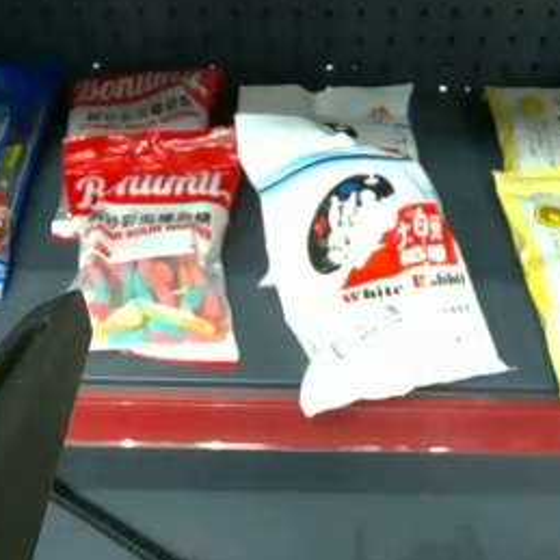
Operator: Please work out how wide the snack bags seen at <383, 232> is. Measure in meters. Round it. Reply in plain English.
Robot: To grasp the snack bags seen at <383, 232>, the gripper must open about 0.12 meters.
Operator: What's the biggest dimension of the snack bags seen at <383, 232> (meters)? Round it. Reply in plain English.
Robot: Based on the photo, the length of the snack bags seen at <383, 232> is estimated at 0.18 meters.
